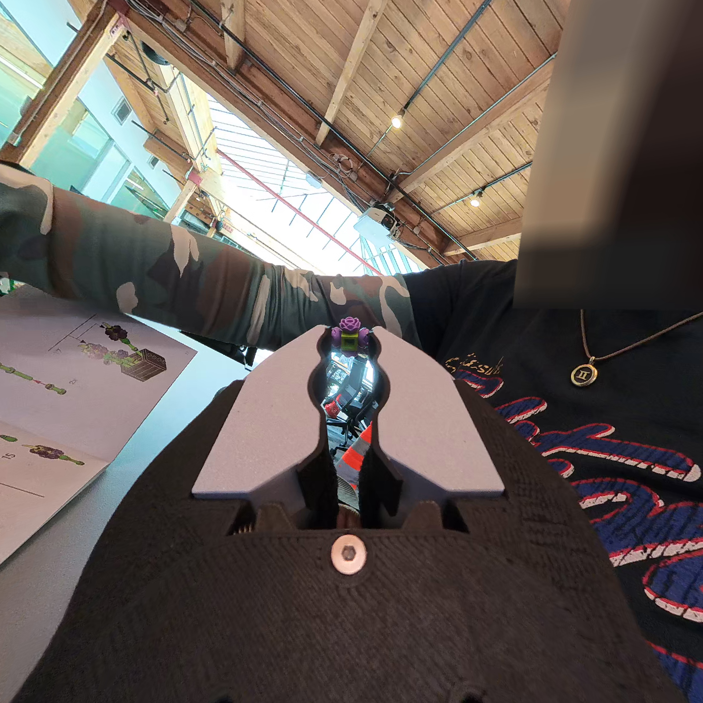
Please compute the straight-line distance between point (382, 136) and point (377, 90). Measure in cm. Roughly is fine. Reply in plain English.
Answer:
In the real scene, point (382, 136) and point (377, 90) are separated by 56 cm, point to point.
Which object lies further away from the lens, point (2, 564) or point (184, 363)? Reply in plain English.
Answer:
From the camera's viewpoint, the farther of point (2, 564) and point (184, 363) is point (184, 363).
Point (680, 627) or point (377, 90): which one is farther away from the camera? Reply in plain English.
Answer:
Of point (680, 627) and point (377, 90), the more distant from the viewpoint is point (377, 90).
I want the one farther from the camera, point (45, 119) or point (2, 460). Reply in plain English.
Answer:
When point (45, 119) and point (2, 460) are compared by camera distance, the farther is point (45, 119).
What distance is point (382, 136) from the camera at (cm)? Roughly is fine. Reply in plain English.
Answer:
The distance between the lens and point (382, 136) is 361 cm.
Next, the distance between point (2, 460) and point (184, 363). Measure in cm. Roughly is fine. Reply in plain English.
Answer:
The direct distance between point (2, 460) and point (184, 363) works out to 11 cm.
